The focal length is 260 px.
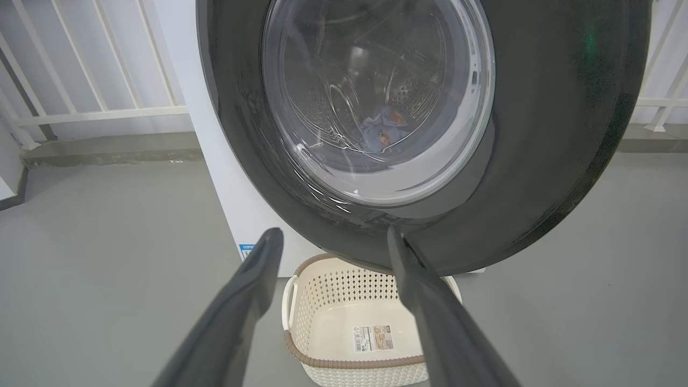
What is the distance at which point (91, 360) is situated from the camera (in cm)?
49.0

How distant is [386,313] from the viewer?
559 mm

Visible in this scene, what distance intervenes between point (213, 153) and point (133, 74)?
0.904 meters

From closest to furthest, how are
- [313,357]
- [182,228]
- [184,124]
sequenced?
[313,357]
[182,228]
[184,124]

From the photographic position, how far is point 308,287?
530 millimetres

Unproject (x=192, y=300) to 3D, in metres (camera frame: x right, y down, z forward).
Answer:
(-0.347, 0.261, 0.604)

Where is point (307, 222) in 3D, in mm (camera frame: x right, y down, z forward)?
(-57, 57, 436)

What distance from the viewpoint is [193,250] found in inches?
29.19

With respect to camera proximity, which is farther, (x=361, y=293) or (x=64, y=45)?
(x=64, y=45)

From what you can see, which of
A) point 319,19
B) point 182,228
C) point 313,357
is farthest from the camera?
point 182,228

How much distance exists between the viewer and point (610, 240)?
2.317 ft

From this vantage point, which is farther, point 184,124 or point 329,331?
point 184,124

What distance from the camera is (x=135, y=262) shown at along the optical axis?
2.300 feet

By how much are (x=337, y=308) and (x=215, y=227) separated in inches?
18.65

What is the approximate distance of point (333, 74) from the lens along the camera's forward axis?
1.356 ft

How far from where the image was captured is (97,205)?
0.943 meters

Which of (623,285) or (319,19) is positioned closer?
(319,19)

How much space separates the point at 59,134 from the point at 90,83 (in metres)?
0.437

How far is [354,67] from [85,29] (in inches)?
46.71

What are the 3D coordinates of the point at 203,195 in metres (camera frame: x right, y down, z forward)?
(-0.511, 0.029, 0.963)

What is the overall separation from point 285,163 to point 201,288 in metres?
0.420

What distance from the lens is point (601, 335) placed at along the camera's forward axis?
0.484 metres

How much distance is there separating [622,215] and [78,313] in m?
1.532
